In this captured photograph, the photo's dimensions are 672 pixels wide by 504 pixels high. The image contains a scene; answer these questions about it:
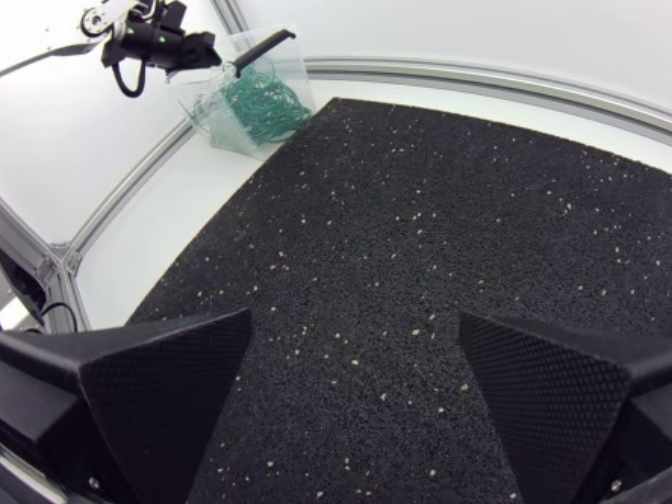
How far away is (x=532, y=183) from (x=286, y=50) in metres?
0.414

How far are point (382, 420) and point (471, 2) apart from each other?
0.550m

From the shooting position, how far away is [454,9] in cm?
41.4

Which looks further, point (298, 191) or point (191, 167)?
point (191, 167)

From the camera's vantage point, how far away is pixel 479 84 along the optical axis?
467mm

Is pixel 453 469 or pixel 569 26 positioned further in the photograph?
pixel 569 26

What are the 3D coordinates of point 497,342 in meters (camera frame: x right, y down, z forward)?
(0.040, 0.024, 0.078)

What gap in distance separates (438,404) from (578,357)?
0.228m

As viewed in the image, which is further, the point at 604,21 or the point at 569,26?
the point at 569,26

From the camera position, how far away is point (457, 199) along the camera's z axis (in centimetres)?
35.6

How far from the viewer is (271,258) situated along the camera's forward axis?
0.402 m

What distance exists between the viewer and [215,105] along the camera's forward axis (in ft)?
1.513

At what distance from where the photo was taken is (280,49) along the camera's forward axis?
1.559 feet

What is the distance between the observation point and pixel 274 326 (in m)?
0.345

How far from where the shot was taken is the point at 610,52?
11.67 inches

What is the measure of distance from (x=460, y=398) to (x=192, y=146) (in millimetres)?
725

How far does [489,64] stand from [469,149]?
0.197 meters

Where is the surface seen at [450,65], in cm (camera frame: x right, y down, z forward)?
(18.7, -30.8, 48.8)

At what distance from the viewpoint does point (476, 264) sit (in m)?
0.305

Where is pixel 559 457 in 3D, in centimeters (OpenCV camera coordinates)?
(4.4, 4.3, 4.9)

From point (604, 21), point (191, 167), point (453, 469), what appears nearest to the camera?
point (453, 469)

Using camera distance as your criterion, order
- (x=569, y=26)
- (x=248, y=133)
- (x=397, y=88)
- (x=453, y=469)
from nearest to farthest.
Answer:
1. (x=453, y=469)
2. (x=569, y=26)
3. (x=248, y=133)
4. (x=397, y=88)

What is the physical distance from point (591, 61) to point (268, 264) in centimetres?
52.4
